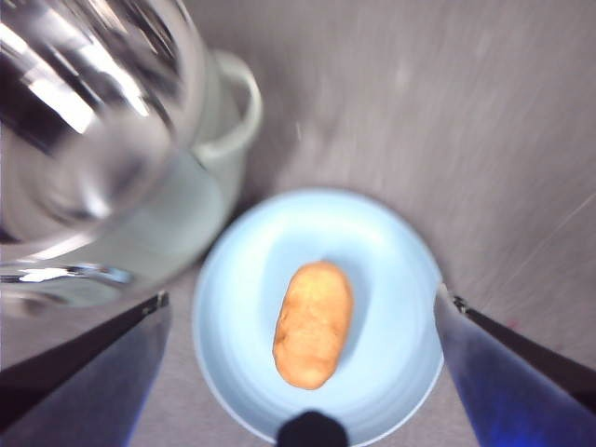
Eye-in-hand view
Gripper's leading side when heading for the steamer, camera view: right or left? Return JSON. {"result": "left"}
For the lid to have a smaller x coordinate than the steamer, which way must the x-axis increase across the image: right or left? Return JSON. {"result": "right"}
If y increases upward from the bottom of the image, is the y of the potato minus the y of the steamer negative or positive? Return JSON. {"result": "negative"}
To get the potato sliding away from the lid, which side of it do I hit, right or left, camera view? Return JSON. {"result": "left"}
